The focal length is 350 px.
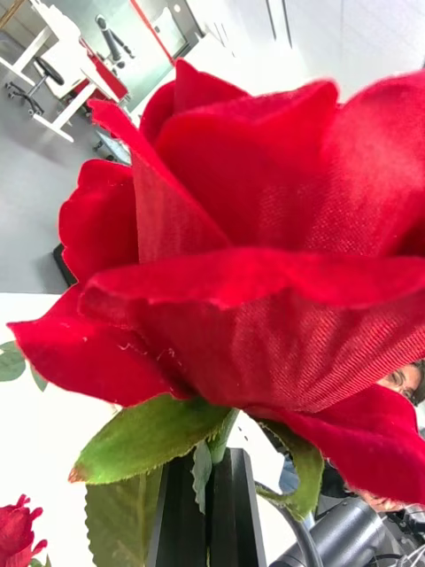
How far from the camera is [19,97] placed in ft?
13.202

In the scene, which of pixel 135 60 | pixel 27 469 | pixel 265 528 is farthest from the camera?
pixel 135 60

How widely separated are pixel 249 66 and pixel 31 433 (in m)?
6.831

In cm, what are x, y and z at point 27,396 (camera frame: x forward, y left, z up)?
(49.8, 26.5, -16.3)

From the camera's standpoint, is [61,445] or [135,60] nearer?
[61,445]

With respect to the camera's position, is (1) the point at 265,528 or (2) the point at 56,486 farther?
(1) the point at 265,528

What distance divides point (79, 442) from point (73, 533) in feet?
0.395

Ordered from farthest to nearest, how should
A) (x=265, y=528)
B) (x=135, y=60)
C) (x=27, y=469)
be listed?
(x=135, y=60), (x=265, y=528), (x=27, y=469)

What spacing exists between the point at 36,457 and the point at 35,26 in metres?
5.607

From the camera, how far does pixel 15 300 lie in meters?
0.608

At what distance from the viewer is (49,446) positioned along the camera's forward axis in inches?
18.61

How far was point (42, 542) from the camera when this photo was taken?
1.271ft

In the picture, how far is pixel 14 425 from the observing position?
45.2 centimetres

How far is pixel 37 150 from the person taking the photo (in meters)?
3.421

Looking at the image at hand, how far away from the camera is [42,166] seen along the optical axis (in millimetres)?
3275

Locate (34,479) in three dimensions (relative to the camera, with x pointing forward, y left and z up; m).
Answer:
(0.425, 0.219, -0.243)

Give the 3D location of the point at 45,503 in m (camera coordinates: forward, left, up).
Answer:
(0.418, 0.201, -0.268)

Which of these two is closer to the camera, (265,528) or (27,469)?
(27,469)

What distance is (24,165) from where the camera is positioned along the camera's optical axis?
9.785 ft

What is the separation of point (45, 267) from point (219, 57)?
554.0 centimetres

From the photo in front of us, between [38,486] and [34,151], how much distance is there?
11.955 ft

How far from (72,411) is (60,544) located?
0.182 m

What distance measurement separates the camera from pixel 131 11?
17.059 feet
